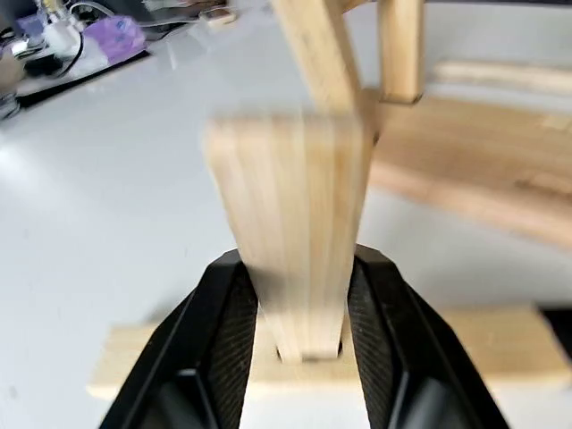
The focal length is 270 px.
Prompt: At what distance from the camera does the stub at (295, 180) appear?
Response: 0.055 m

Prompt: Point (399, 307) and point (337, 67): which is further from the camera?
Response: point (337, 67)

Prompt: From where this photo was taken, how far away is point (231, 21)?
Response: 0.555 m

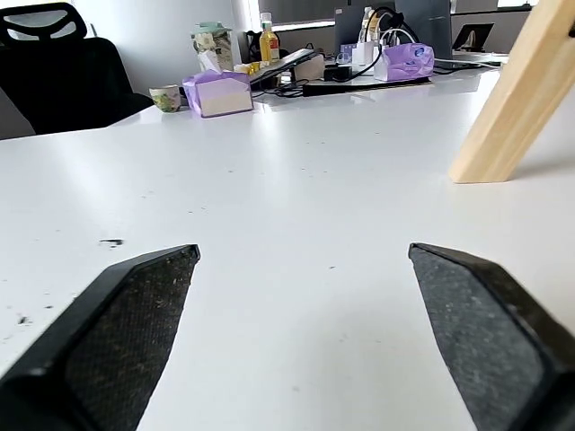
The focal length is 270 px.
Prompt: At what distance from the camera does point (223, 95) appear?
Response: 0.499 m

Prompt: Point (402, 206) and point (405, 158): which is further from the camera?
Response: point (405, 158)

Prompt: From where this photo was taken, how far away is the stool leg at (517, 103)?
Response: 0.178 m

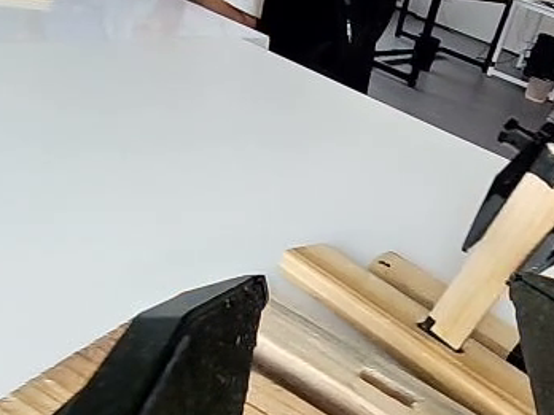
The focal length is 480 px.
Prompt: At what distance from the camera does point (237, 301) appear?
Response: 0.089 m

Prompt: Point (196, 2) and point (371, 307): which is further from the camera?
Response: point (196, 2)

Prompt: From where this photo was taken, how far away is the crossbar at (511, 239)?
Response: 0.221 m

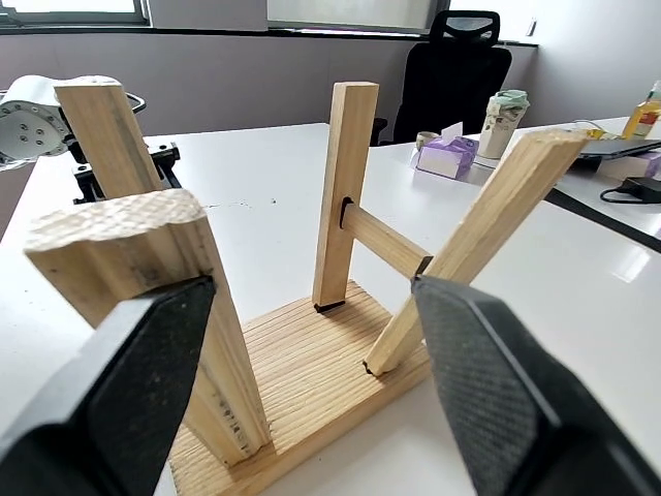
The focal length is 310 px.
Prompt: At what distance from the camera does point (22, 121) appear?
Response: 0.269 m

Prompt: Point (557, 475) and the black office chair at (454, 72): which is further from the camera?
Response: the black office chair at (454, 72)

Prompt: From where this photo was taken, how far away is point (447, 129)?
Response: 0.689 m

